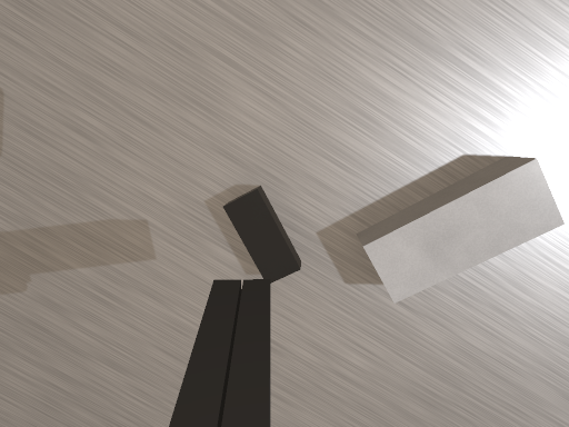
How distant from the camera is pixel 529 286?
17.4 centimetres

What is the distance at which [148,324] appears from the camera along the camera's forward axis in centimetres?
19.5

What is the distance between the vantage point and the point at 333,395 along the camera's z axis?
198 mm

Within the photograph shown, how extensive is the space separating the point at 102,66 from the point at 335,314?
0.598ft

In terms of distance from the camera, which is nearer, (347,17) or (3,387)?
(347,17)

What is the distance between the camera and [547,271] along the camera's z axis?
0.172 metres

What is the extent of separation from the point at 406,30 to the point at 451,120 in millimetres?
48

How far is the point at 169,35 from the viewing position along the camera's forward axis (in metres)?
0.158

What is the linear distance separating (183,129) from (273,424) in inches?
7.44

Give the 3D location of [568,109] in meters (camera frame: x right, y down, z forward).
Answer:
(0.137, -0.050, 0.154)

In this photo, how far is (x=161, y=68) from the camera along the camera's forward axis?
0.161 metres

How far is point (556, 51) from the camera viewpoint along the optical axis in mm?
149

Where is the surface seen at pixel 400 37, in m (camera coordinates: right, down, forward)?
(0.055, -0.084, 0.151)

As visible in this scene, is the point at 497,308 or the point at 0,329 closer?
the point at 497,308

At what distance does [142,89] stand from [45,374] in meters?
0.193

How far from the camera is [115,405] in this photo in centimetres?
21.0

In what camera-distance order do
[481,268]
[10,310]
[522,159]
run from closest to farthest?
[522,159], [481,268], [10,310]
